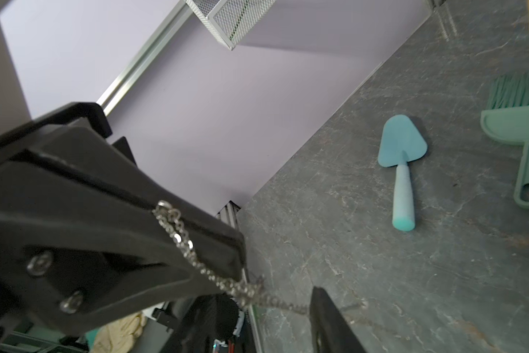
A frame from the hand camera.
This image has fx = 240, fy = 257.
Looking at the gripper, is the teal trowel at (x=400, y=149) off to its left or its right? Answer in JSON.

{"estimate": "right"}

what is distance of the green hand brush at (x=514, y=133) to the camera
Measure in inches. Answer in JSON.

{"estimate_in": 11.9}

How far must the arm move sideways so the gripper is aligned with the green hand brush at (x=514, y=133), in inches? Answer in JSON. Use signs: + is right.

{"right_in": 12.3}

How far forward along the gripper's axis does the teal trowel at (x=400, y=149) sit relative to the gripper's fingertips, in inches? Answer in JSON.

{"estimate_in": 12.1}

